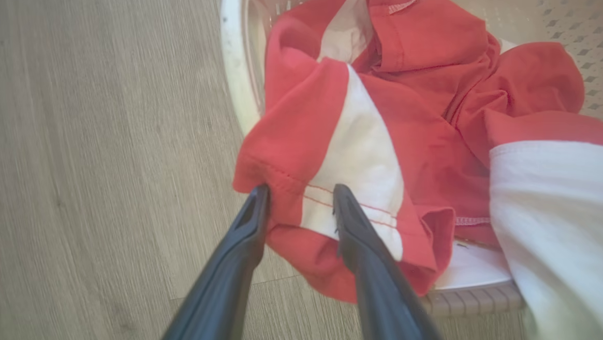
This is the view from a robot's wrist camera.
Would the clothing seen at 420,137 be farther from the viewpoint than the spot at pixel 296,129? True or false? true
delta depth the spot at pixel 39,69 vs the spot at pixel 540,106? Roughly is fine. Taking the spot at pixel 540,106 as the reference, the spot at pixel 39,69 is farther away by 12 cm.
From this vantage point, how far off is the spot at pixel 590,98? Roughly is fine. The depth of the spot at pixel 590,98 is 21 cm.
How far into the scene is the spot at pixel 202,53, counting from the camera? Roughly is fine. Judging by eye, the spot at pixel 202,53 is 29 cm from the camera.
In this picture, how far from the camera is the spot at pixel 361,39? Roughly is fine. The spot at pixel 361,39 lies at roughly 19 cm from the camera.
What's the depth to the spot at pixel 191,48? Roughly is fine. In this image, the depth of the spot at pixel 191,48 is roughly 29 cm.
